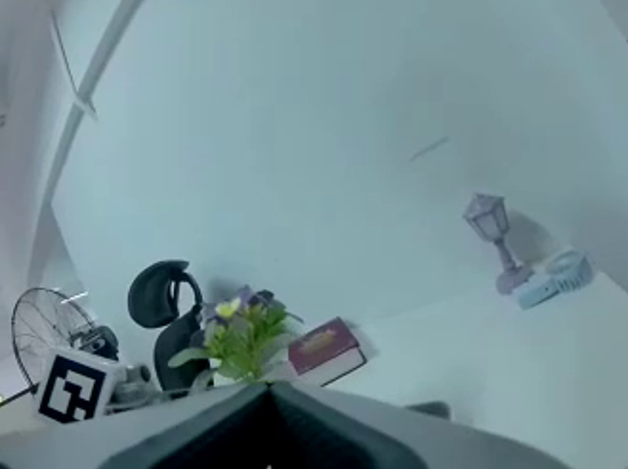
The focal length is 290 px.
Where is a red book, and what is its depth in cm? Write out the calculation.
Location: (323, 353)
Edges: (296, 369), (355, 338)
Apparent size = sqrt((355 - 296)**2 + (369 - 338)**2) = 67 px
True size ~ 13.4 cm
Depth = focal length * true size / apparent size = 290 * 13.4 / 67 = 58.0 cm
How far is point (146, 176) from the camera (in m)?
1.021
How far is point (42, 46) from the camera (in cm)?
127.8
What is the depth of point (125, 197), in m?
1.132
